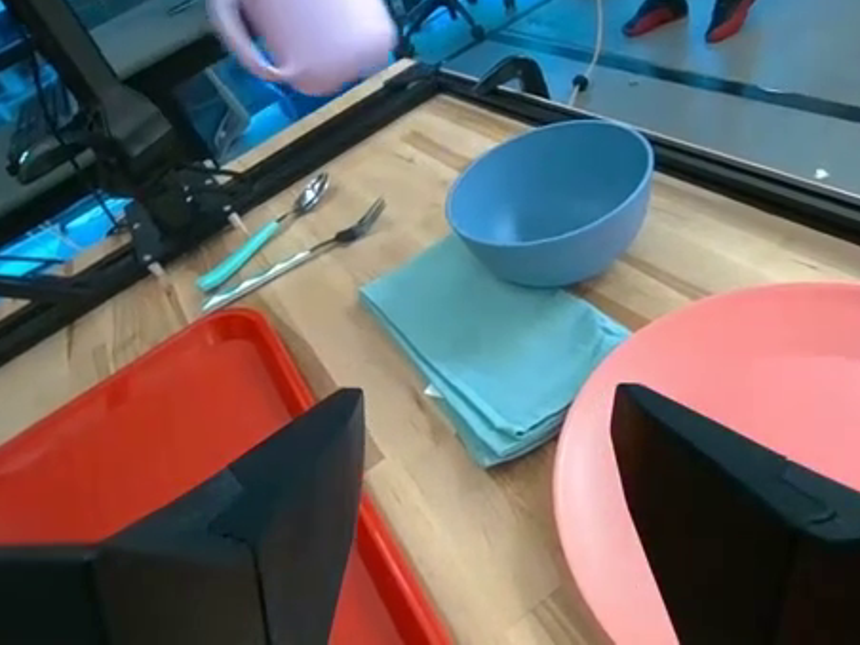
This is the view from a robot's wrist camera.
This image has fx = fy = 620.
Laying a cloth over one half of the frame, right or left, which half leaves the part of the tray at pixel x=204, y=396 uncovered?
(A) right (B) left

A

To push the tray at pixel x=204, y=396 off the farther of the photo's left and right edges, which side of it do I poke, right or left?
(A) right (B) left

B

